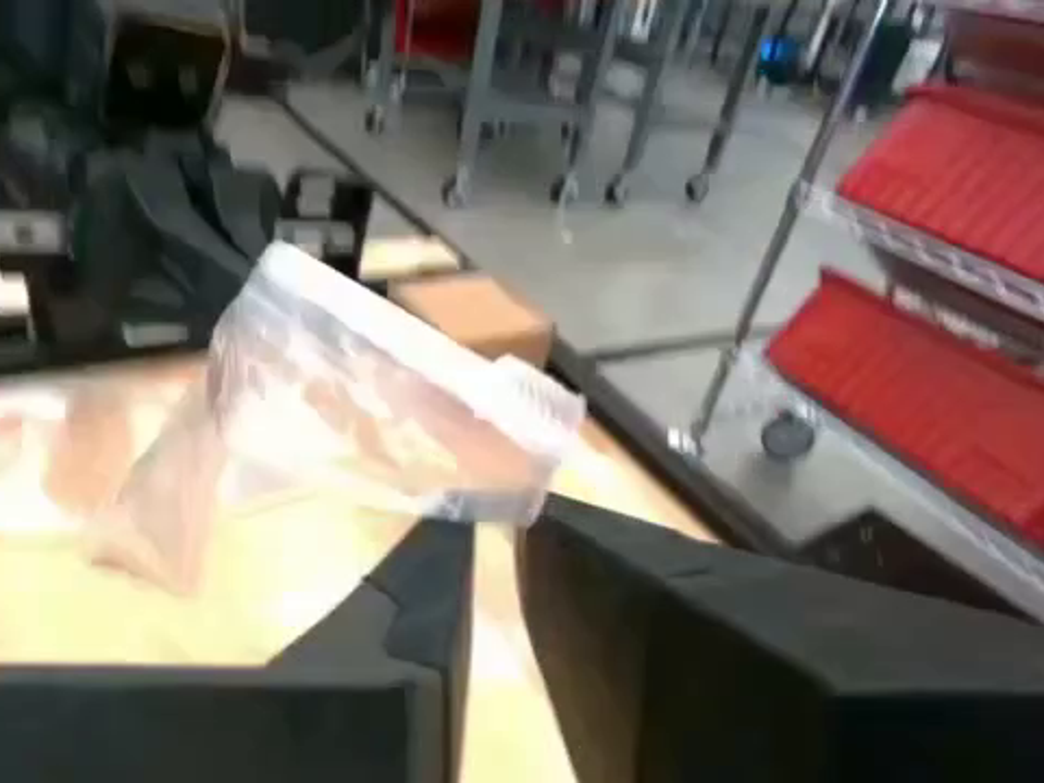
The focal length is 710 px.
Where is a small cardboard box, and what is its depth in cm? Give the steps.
Position in the image: (488, 318)
Edge pixels: (424, 278), (547, 356)
Size in pixels = √((547 - 424)² + (356 - 278)²) = 146 px
True size ≈ 13.1 cm
Distance from the camera = focal length × true size / size in pixels = 710 × 13.1 / 146 = 63.7 cm
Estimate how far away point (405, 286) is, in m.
0.62
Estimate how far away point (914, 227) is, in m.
1.10
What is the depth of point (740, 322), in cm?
140.7
